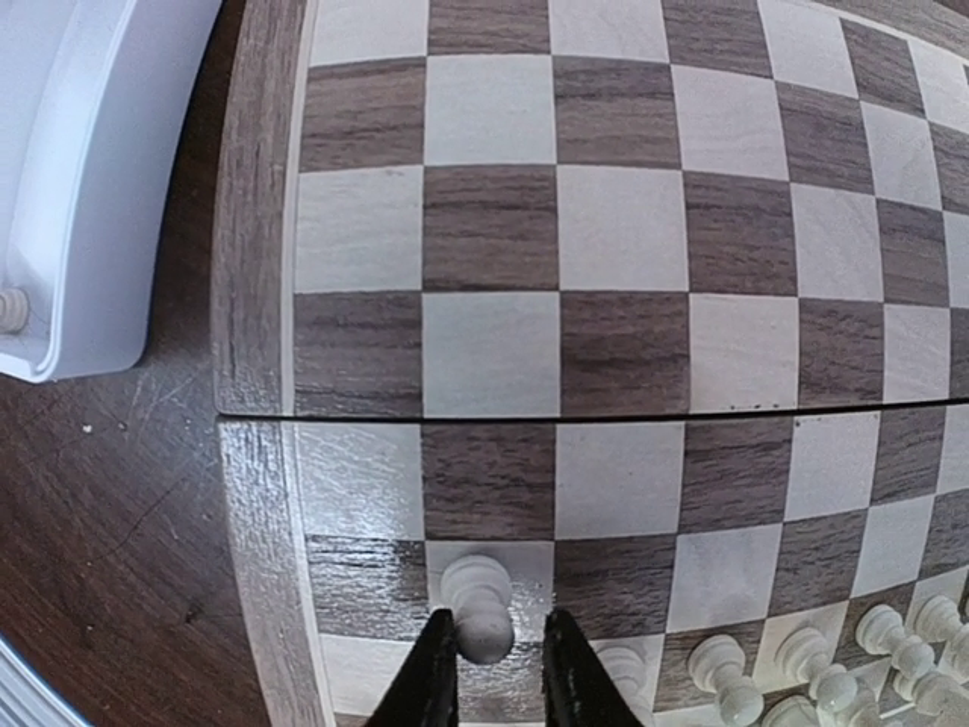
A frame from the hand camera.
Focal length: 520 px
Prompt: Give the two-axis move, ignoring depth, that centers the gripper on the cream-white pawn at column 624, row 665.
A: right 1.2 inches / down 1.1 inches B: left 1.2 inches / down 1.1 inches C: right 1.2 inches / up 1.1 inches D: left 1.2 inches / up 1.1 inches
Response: A

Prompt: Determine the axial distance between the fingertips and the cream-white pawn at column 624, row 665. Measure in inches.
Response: 0.3 inches.

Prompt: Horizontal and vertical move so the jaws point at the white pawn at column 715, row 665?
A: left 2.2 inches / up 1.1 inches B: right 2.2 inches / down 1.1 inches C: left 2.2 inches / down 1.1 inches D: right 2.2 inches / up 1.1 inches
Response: B

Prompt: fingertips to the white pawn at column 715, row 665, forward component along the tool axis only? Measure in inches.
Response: 0.2 inches.

